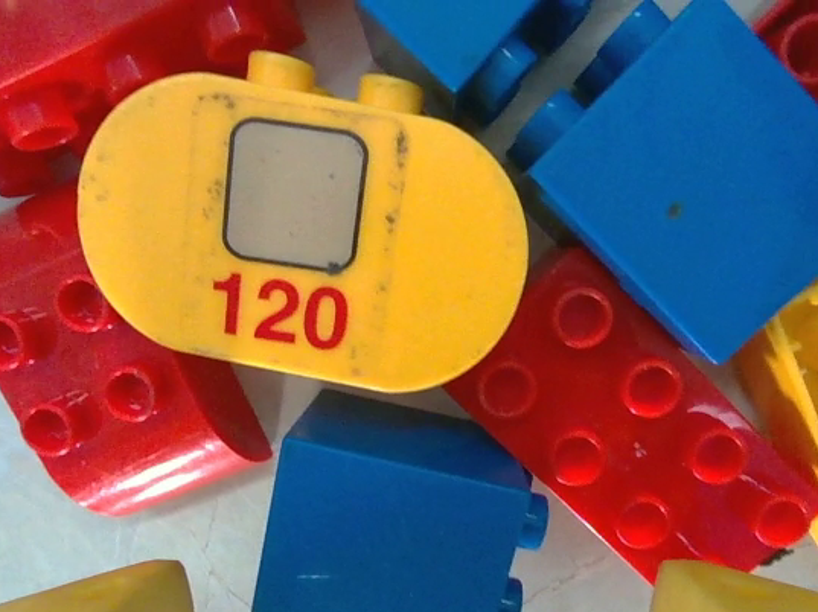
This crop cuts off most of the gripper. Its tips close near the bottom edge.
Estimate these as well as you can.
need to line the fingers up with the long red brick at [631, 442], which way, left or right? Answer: Right.
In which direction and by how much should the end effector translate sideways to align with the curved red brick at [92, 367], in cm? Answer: 5.4 centimeters to the left.
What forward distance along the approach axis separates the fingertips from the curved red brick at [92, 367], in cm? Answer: 2.1 centimeters.
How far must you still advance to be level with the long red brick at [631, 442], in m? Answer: 0.014 meters.
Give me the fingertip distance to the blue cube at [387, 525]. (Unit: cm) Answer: 1.2 centimeters.
